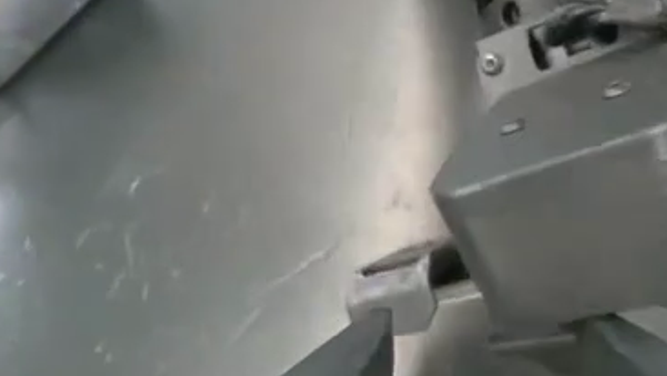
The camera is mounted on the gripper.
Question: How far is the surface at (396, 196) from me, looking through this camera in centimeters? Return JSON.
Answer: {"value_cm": 29.6}

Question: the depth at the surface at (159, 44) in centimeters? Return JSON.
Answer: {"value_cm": 42.3}

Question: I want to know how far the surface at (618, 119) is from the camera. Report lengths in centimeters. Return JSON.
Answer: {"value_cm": 9.5}

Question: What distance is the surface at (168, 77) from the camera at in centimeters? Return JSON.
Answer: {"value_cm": 39.6}

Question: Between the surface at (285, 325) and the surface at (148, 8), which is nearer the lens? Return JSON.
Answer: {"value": "surface at (285, 325)"}

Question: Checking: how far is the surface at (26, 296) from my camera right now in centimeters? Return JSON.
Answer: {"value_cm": 29.3}

